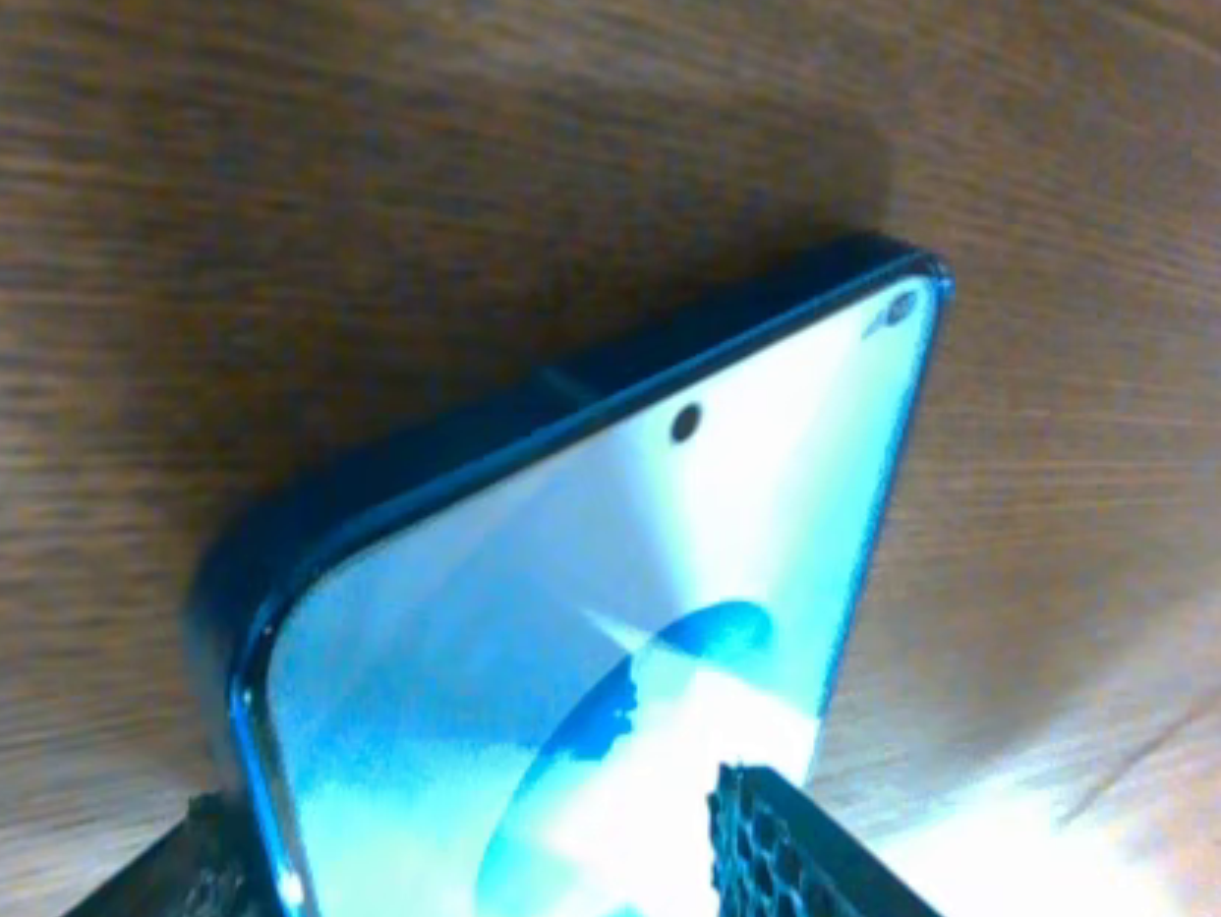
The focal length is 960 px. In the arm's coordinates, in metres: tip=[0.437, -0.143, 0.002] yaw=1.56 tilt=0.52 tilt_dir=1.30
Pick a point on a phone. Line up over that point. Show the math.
Phone: pixel (520, 617)
Going straight down, the gripper lands at: (523, 811)
Offset right in the image: about -0.001 m
Offset up in the image: about 0.028 m
Image right, in the arm's axes = (cos(yaw), sin(yaw)) = (cos(1.56), sin(1.56)) = (0.011, 1.000)
Image up, in the arm's axes = (-sin(yaw), cos(yaw)) = (-1.000, 0.011)
Move = offset right * image right + offset up * image up = -0.001 * (0.011, 1.000) + 0.028 * (-1.000, 0.011) = (-0.028, -0.001) m
New position = tip + move = (0.437, -0.143) + (-0.028, -0.001) = (0.409, -0.144) m
Distance to move = sqrt((-0.028)^2 + (-0.001)^2) = 0.028 m
Lined up to begin with (within 0.02 m)? 0.028 >= 0.02, so no
